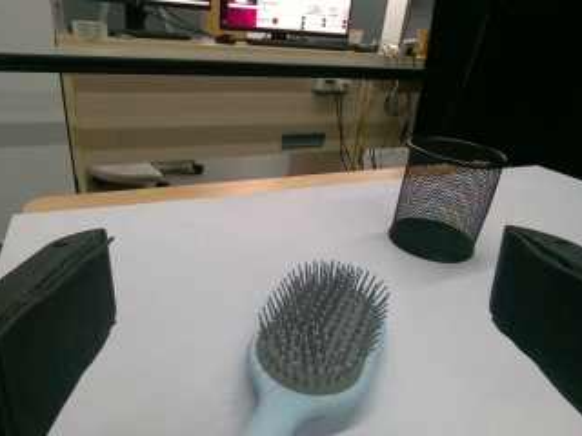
How far away does the brush at 319,346 sit from the point where this was shot? Report lengths in cm. 23 cm
What's the depth of the spot at pixel 19,142 in this frame? Report lengths in cm. 117 cm
Between the spot at pixel 171,278 and the spot at pixel 222,242, which is nearer the lens? the spot at pixel 171,278
How far away from the viewer does the spot at pixel 381,218 sit? Report lengths in cm. 46 cm
How much extra distance from the camera does the spot at pixel 211,335 have compared with the spot at pixel 342,402? Report lengths in cm. 5 cm
Please tell me the depth of the spot at pixel 53,257 as seen from the camera. Report lengths in cm. 7 cm
